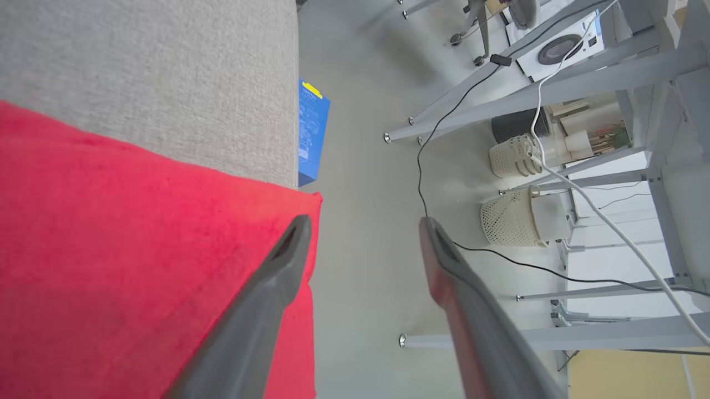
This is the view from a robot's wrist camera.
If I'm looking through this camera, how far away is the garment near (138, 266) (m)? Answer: approximately 0.135 m
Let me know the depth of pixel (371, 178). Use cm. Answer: approximately 93.4 cm
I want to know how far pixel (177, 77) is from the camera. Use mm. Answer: approximately 163 mm
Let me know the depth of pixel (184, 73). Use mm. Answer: approximately 167 mm
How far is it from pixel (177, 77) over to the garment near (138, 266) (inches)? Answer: approximately 4.4 in
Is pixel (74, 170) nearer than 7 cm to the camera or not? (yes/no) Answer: no
